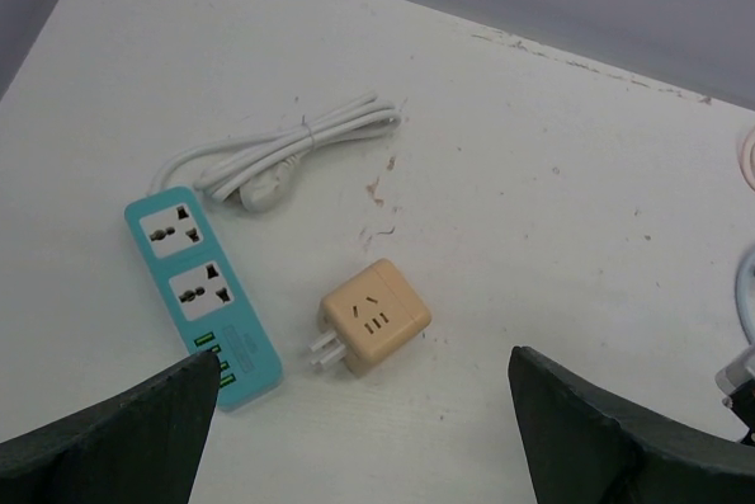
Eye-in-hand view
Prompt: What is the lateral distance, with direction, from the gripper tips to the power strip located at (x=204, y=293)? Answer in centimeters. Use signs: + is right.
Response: -11.7

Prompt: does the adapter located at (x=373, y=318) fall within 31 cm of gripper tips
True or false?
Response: True.

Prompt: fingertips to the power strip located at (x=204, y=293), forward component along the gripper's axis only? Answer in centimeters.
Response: 13.1

